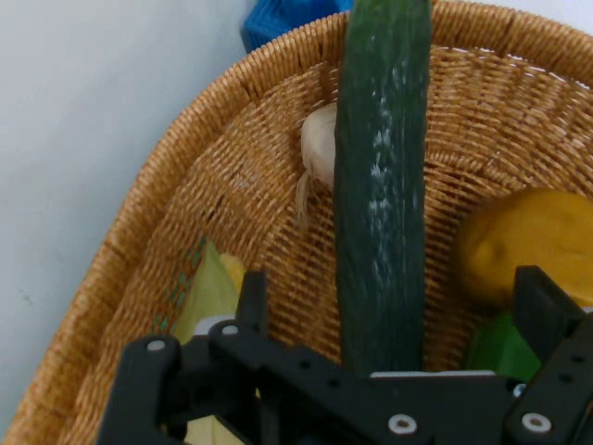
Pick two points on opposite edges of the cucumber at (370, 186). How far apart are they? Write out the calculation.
Actual size ≈ 3.6 cm
Endpoints: (335, 186), (423, 188)
Size in the image = √((423 - 335)² + (188 - 186)²) = 88 px
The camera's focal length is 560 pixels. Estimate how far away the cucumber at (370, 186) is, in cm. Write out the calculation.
Distance = focal length × actual size / size in the image = 560 × 3.6 / 88 = 22.9 cm
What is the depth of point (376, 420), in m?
0.096
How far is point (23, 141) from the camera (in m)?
0.362
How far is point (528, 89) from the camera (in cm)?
27.6
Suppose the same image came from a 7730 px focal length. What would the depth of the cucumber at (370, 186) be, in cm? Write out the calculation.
Distance = focal length × actual size / size in the image = 7730 × 3.6 / 88 = 316.2 cm
